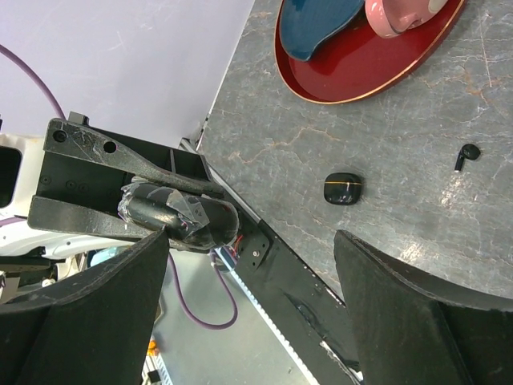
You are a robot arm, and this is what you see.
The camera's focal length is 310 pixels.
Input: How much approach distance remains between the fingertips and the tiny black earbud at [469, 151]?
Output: approximately 163 millimetres
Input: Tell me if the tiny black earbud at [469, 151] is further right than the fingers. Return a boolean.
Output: true
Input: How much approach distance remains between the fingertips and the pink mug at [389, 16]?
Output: approximately 253 millimetres
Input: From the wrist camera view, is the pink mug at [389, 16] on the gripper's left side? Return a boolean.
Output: false
